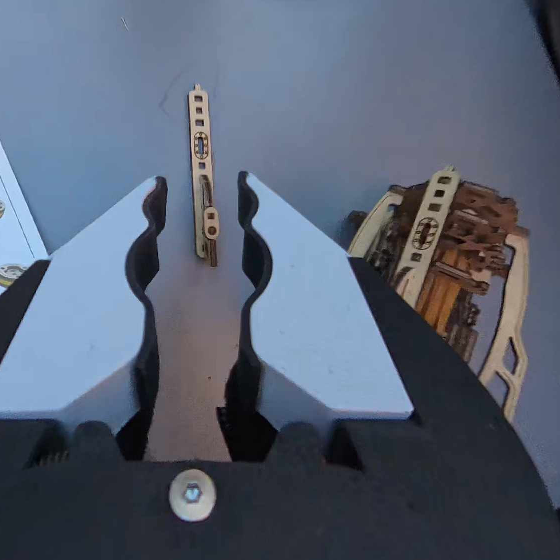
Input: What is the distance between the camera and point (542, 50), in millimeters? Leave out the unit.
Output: 286
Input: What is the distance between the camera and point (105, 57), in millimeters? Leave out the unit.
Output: 162
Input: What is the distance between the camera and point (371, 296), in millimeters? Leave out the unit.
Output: 91
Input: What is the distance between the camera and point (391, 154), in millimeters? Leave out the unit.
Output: 234
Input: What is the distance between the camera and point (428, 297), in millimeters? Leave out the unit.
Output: 172
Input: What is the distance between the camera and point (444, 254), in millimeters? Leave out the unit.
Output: 176
